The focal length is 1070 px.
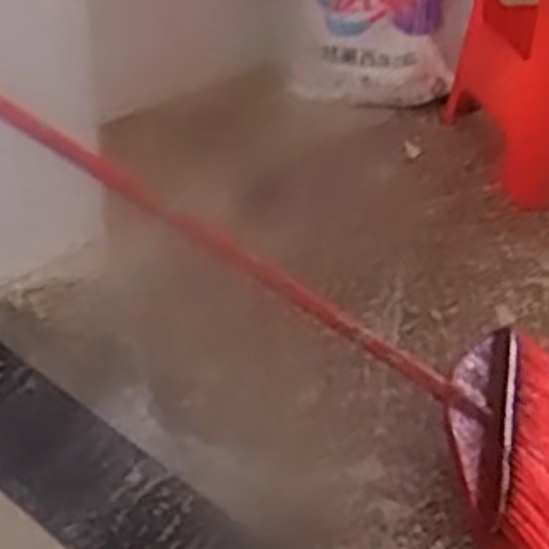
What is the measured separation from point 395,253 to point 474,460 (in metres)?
0.54

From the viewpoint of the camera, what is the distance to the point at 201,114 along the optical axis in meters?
2.08

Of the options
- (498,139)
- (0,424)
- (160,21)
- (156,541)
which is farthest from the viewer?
(160,21)

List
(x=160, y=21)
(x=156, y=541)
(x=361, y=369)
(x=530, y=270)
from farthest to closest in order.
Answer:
(x=160, y=21) > (x=530, y=270) > (x=361, y=369) > (x=156, y=541)

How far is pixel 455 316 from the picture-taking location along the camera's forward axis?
59.45 inches

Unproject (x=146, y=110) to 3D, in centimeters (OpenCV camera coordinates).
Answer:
(-24.2, -31.1, 209.3)

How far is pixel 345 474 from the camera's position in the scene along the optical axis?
1256 millimetres

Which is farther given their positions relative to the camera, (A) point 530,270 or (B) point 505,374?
(A) point 530,270

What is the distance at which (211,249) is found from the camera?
1.54 meters

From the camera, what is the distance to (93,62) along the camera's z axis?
208.1 cm

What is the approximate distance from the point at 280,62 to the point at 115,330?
0.82m

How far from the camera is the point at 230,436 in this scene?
1.29 metres

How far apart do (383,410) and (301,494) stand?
0.18m

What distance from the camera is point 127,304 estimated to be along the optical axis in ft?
4.92

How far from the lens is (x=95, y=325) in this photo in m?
1.48

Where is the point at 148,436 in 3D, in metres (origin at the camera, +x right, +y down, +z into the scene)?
(-0.151, 0.195, 1.294)

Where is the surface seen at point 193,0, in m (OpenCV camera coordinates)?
(-0.154, -0.523, 2.104)

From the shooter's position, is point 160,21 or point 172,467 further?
point 160,21

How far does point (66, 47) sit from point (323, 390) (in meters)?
1.00

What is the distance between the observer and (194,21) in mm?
2098

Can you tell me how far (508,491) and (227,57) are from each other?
121.5 centimetres

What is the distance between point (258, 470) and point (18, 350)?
13.92 inches

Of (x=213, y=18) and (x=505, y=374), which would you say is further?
(x=213, y=18)
